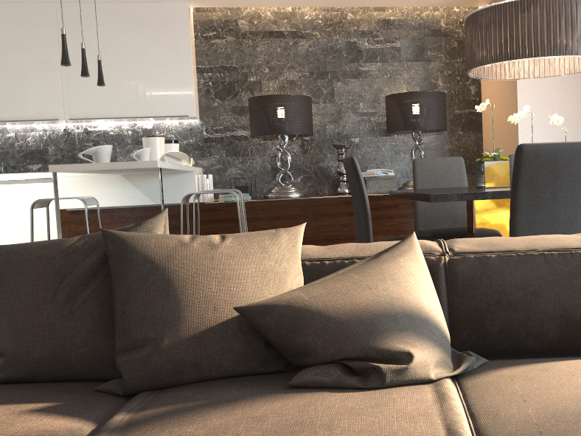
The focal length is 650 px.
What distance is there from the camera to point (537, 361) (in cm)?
143

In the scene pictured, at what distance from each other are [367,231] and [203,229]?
278 centimetres

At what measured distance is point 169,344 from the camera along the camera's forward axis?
1407mm

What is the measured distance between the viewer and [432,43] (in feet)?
21.5

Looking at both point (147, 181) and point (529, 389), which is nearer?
point (529, 389)

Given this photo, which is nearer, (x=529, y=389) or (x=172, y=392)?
(x=529, y=389)

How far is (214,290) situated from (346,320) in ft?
1.04

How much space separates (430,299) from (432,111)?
4788 mm

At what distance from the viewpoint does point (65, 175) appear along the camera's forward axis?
579 cm

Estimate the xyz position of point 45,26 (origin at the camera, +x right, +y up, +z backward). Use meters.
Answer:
(-2.14, 1.69, -6.06)

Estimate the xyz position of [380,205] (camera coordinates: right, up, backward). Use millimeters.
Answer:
(830, 115, -5914)

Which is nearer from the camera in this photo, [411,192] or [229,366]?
[229,366]

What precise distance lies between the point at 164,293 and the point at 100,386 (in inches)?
9.1

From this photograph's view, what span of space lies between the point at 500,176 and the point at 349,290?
2.33 meters

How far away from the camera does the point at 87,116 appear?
20.1ft

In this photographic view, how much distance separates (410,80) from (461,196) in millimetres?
3817

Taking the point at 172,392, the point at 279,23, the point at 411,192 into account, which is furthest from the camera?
the point at 279,23

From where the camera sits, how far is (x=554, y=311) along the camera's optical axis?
5.04ft

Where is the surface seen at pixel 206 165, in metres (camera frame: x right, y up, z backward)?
(-0.82, 0.51, -6.53)

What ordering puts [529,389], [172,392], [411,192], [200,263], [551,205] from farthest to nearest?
1. [411,192]
2. [551,205]
3. [200,263]
4. [172,392]
5. [529,389]

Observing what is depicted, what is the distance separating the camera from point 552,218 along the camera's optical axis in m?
2.62

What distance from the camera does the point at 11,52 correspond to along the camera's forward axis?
19.9ft

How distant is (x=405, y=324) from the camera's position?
135 centimetres
